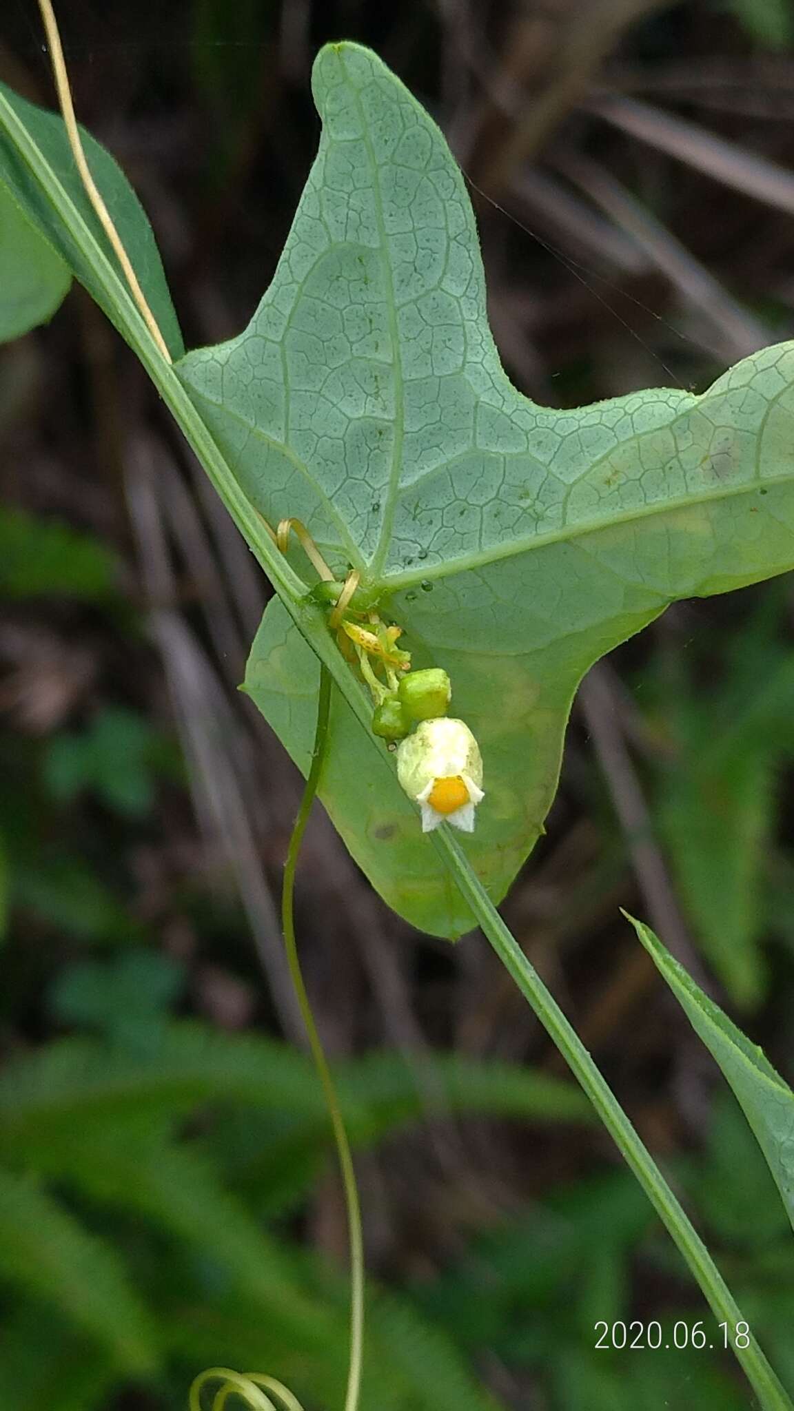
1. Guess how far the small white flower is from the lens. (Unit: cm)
13.5 cm from the camera.
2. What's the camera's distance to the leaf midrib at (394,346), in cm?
The camera is 14.2 cm from the leaf midrib at (394,346).
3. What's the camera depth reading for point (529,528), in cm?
Depth: 14.2 cm.
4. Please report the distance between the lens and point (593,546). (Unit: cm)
About 14.1 cm.
